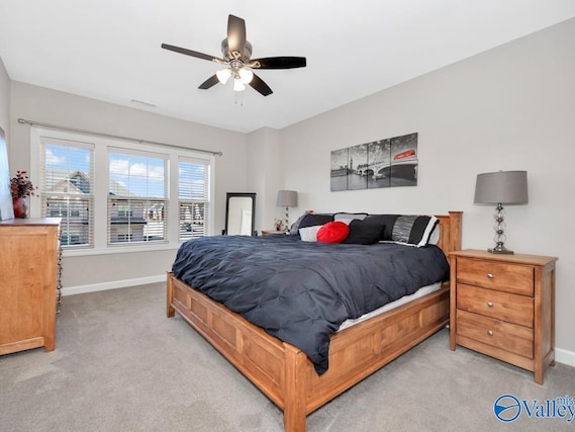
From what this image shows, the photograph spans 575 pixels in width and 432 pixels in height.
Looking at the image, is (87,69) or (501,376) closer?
(501,376)

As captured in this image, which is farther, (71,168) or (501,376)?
(71,168)

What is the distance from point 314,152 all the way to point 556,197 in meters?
2.88

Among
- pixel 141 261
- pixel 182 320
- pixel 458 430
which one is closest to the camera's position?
pixel 458 430

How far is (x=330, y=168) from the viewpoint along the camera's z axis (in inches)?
167

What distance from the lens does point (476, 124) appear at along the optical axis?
282 centimetres

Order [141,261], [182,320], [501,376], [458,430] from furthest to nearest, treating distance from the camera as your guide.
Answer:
[141,261] > [182,320] > [501,376] > [458,430]

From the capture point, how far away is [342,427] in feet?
5.05

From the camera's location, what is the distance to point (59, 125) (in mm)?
3560

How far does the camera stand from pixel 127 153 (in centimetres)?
414

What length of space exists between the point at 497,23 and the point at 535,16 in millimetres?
244

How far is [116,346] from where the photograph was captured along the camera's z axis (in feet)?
7.69

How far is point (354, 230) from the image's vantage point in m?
3.05

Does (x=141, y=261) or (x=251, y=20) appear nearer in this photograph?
(x=251, y=20)

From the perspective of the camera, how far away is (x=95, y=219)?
12.7ft

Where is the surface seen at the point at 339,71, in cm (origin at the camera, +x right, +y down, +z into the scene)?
(56, -158, 313)

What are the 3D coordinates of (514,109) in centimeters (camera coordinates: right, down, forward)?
(200, -94, 260)

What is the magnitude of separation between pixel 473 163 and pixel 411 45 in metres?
1.26

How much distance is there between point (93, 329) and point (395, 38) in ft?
12.8

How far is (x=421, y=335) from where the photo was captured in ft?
8.08

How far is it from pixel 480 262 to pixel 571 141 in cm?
118

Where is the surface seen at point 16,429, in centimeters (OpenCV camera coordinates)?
(-142, 111, 142)

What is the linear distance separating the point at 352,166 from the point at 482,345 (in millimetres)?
2445
